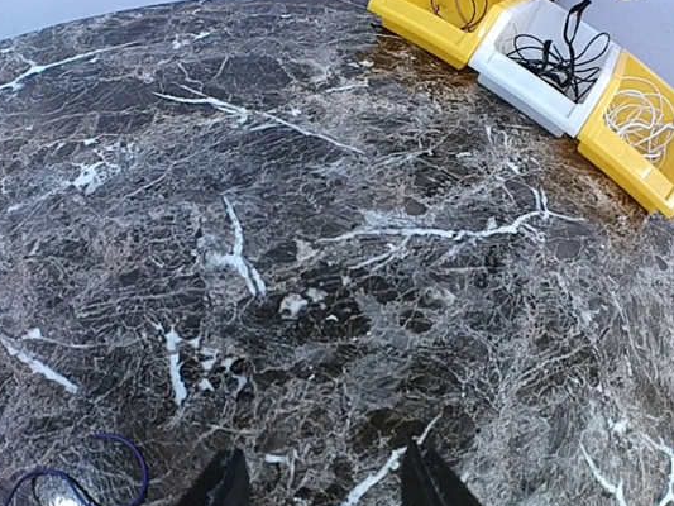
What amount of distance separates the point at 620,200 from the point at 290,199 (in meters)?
0.311

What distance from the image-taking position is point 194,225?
0.247 m

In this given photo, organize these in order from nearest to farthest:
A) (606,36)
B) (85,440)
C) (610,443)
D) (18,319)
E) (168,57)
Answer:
(85,440) < (18,319) < (610,443) < (168,57) < (606,36)

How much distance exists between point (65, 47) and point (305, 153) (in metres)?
0.267

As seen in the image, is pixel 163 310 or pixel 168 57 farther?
pixel 168 57

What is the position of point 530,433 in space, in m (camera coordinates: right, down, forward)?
(0.110, 0.102, 0.216)

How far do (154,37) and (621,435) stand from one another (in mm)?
494

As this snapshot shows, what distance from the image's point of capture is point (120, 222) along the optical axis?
237 millimetres

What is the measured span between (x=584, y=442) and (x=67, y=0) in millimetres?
603

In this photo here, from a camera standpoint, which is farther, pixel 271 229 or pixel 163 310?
pixel 271 229

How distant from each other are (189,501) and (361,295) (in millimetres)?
181

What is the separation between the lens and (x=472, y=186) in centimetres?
31.3

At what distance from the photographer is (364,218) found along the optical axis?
0.904 ft

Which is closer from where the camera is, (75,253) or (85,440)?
(85,440)

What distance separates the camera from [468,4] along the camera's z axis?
477mm

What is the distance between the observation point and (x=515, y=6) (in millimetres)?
364

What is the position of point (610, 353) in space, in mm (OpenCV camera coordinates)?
(190, 71, 256)

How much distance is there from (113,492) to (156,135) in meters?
0.229

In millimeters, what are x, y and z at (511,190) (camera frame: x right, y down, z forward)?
(138, -48, 321)

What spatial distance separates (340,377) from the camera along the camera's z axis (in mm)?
216

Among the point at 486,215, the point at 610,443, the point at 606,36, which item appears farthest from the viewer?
the point at 606,36

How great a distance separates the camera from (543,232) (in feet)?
0.997

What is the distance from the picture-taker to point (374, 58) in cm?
38.5
